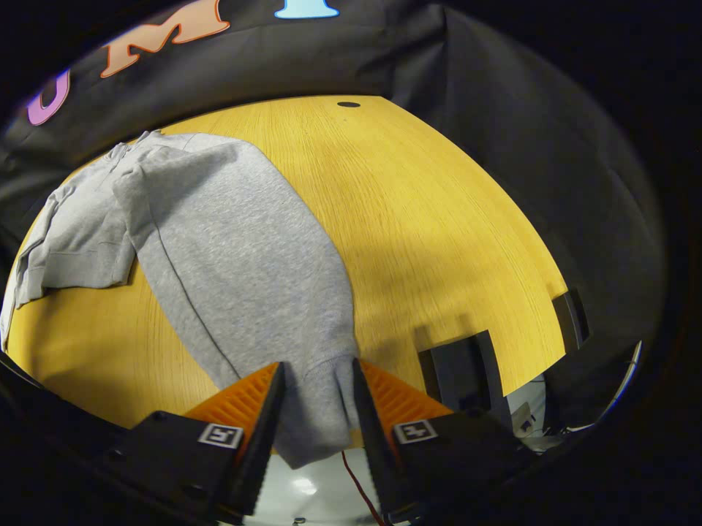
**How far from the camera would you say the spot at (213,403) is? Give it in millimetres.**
About 76 millimetres from the camera.

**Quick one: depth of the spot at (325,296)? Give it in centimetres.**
Around 16.9 centimetres.

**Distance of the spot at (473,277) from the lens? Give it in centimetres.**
Estimated at 20.6 centimetres.

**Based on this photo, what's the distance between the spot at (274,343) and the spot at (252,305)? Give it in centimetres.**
Somewhere around 3.7 centimetres.

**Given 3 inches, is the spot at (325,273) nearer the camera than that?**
No.

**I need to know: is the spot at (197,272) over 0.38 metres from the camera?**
No.

